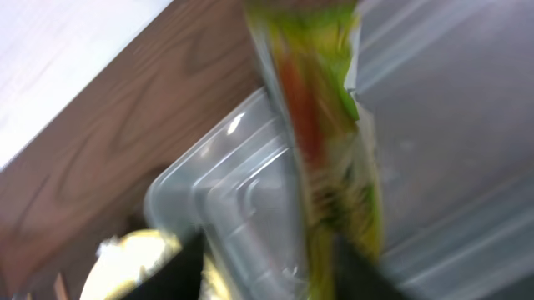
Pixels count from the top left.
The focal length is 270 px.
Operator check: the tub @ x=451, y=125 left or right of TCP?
Right
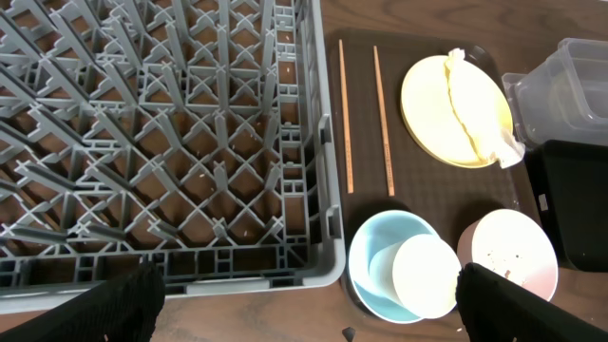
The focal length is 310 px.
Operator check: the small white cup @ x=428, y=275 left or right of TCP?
Right
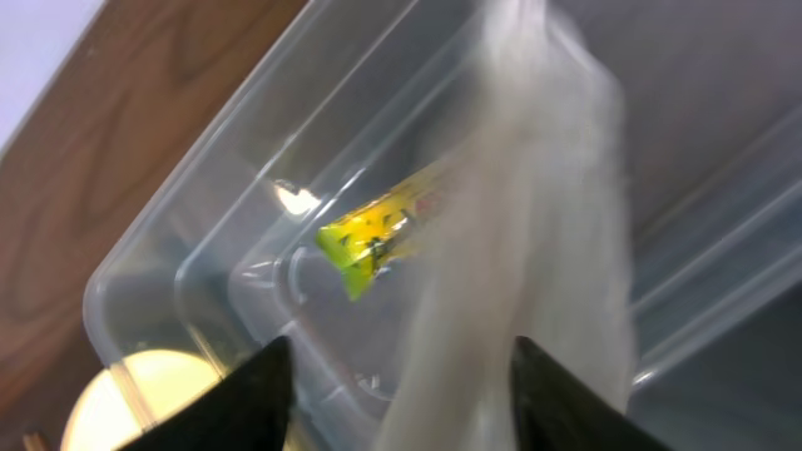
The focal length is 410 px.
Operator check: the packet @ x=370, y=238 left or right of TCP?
Left
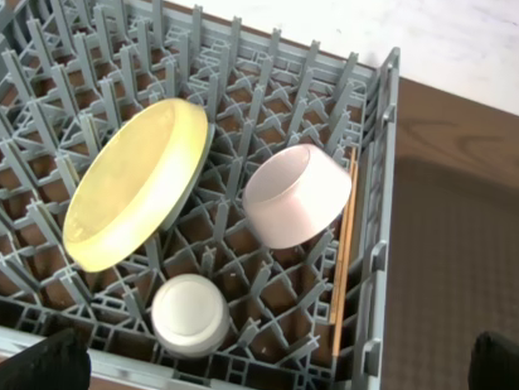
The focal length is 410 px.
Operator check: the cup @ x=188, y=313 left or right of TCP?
Left
